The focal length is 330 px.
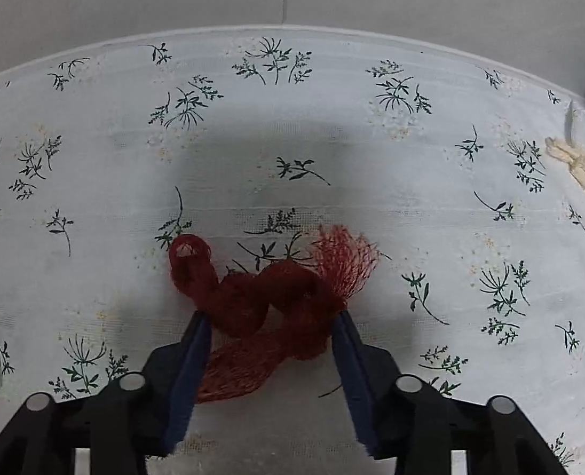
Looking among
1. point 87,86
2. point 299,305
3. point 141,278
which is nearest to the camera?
point 299,305

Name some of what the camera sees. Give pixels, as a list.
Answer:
- twisted red mesh net (271,308)

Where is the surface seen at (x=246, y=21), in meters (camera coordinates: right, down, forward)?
(-0.030, -0.150, 0.191)

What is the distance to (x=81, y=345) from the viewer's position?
123 mm

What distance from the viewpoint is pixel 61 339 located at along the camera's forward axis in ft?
0.403

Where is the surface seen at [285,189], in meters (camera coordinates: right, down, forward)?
(-0.003, -0.023, 0.155)

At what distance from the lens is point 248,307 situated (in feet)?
0.373

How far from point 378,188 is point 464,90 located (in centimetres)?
11.3

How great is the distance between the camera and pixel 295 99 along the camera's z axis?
174 mm

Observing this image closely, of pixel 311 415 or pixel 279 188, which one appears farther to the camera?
pixel 279 188

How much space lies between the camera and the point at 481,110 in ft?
0.606

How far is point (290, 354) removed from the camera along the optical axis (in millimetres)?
118

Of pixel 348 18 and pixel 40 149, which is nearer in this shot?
pixel 40 149

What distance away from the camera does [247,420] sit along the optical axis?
4.68 inches

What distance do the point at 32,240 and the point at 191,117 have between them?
0.371ft

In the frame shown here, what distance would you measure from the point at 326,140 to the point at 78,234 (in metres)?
0.137

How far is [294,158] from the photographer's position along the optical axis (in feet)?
0.527

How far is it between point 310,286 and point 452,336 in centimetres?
7.6
